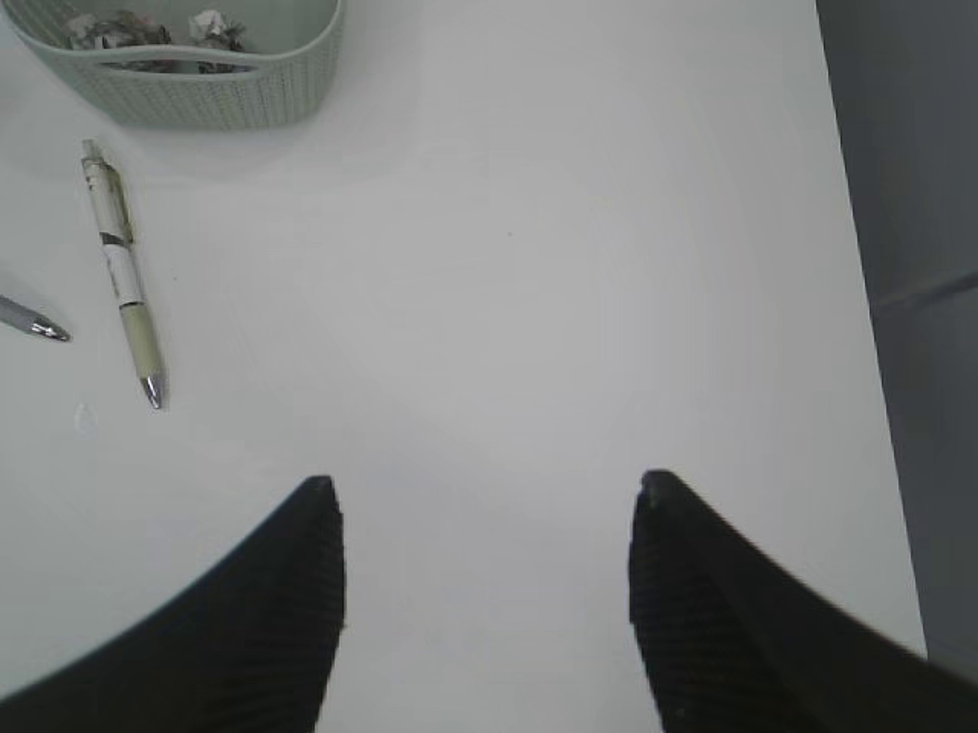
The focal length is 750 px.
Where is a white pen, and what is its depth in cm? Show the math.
Pixel: (103, 179)
Endpoints: (93, 142), (160, 407)
Span in pixels = √((160 − 93)² + (407 − 142)²) = 273 px
Physical span ≈ 15.0 cm
Distance = focal length × physical span ÷ span in pixels = 750 × 15.0 ÷ 273 = 41.2 cm
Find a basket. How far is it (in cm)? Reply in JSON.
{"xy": [300, 64], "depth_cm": 35.4}
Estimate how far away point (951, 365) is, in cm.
52.0
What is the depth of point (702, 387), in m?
0.44
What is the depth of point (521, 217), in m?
0.44
